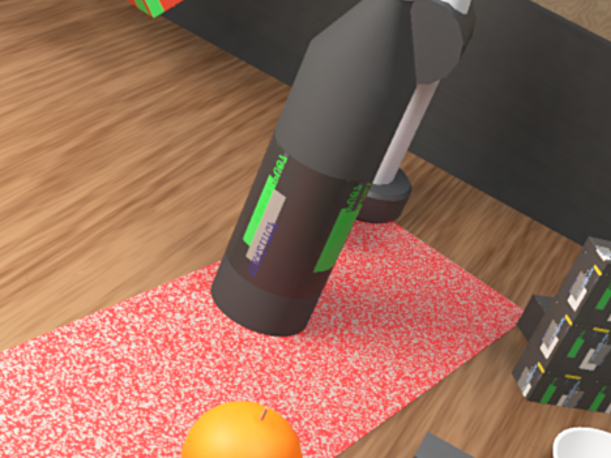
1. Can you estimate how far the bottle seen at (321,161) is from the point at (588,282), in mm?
I'd say 261 mm.
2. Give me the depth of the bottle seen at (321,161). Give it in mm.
About 957 mm from the camera.
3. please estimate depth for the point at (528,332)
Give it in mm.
I'd say 1191 mm.
